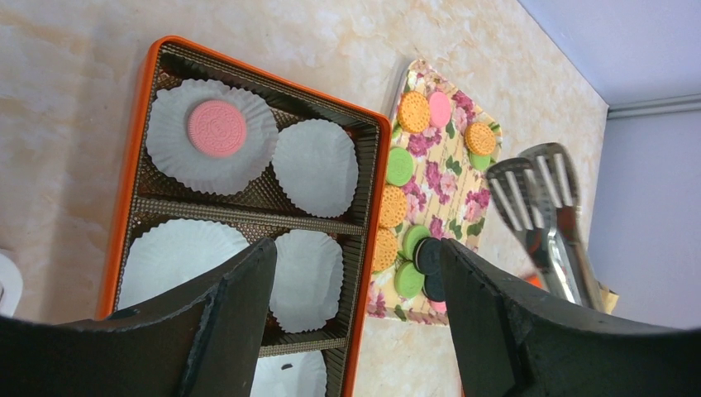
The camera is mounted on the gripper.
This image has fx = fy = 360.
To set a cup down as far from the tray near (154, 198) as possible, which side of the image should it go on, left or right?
right

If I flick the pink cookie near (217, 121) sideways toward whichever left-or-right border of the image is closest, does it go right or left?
left

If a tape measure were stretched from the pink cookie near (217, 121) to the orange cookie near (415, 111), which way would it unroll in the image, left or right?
right

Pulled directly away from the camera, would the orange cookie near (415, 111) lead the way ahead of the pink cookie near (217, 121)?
yes

